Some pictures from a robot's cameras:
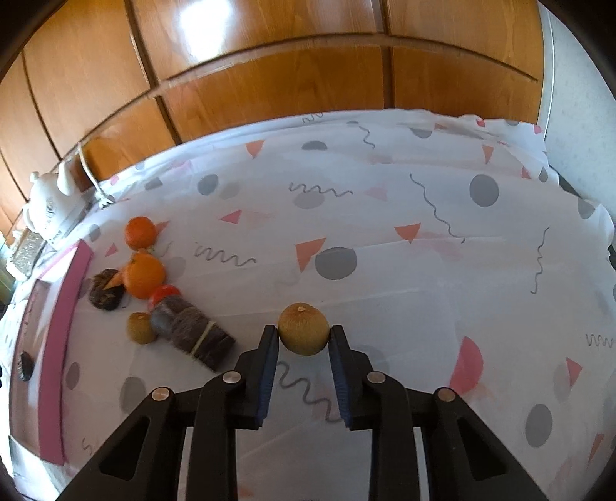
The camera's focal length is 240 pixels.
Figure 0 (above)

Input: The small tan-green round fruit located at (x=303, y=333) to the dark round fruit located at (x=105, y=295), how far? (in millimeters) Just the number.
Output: 199
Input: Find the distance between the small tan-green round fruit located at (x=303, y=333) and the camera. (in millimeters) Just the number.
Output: 113
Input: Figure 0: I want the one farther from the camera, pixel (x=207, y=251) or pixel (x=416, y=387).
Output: pixel (x=207, y=251)
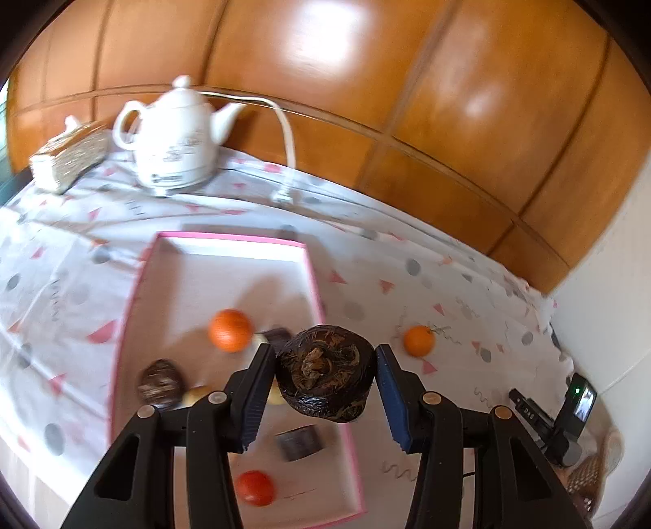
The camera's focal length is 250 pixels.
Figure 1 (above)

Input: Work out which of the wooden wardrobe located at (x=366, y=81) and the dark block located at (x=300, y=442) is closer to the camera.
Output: dark block
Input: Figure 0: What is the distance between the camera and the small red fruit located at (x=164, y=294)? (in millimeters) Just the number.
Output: 155
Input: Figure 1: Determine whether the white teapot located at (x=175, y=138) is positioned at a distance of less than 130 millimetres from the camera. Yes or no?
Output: no
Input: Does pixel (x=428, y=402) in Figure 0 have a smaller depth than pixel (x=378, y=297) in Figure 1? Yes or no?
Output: yes
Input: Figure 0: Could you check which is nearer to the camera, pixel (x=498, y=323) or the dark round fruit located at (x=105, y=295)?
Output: pixel (x=498, y=323)
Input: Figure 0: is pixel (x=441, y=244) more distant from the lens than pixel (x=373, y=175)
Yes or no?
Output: no
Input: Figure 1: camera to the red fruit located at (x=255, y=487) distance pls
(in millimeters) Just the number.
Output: 130
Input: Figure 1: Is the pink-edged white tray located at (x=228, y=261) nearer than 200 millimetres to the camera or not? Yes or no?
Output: no
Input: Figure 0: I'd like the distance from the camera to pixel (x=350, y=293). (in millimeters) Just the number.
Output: 156
